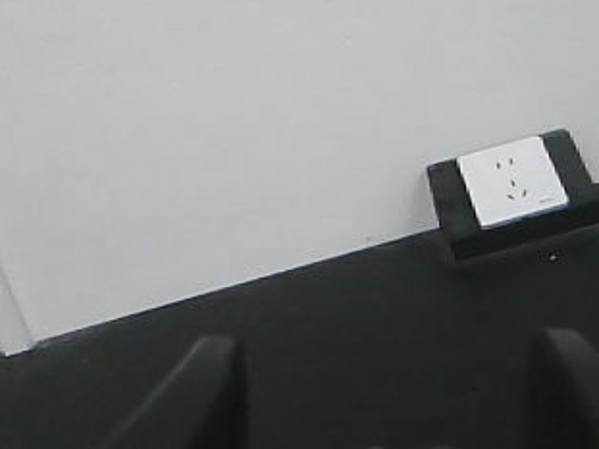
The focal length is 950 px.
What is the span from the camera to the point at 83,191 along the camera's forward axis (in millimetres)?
931

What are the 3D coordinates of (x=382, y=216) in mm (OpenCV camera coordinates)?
(84, -7, 950)

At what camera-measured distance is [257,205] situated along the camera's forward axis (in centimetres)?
94.1

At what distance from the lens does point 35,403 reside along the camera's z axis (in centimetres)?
86.5

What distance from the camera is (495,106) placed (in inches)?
35.82

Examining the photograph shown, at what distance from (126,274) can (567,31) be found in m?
0.49

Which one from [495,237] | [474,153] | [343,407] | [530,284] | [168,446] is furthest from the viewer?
[474,153]

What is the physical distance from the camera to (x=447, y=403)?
2.233 ft

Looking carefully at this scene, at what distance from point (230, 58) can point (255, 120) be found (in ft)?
0.21

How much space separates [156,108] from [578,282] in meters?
0.42

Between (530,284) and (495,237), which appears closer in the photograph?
(530,284)

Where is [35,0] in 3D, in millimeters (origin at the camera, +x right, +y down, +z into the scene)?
(-233, -199, 861)

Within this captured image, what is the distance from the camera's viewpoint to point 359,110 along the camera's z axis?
907 mm

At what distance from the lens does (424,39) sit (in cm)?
88.2

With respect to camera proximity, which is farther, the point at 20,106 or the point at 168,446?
the point at 20,106

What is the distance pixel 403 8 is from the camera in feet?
2.85

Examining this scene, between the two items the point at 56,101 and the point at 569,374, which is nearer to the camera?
the point at 569,374

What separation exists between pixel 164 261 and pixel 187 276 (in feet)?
0.09

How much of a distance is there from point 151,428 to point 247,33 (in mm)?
808

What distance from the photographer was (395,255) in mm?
920

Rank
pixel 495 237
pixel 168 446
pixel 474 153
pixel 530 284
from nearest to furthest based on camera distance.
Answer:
pixel 168 446 → pixel 530 284 → pixel 495 237 → pixel 474 153

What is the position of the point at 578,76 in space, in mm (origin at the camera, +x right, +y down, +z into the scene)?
(273, -145, 900)
